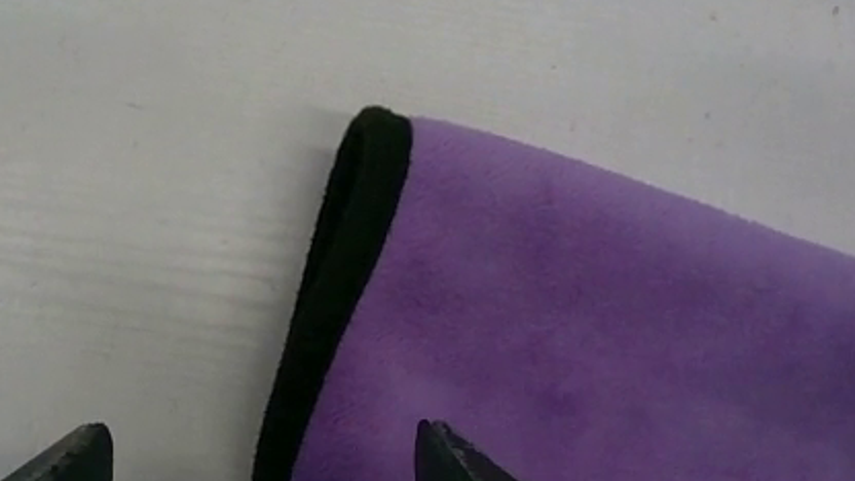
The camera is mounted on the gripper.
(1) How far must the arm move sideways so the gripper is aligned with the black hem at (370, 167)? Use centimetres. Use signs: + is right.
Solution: +2.2
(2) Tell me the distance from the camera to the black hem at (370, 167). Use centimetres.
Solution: 17.4
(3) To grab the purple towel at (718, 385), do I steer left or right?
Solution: right
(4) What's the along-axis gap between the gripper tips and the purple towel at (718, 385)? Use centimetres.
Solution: 4.6
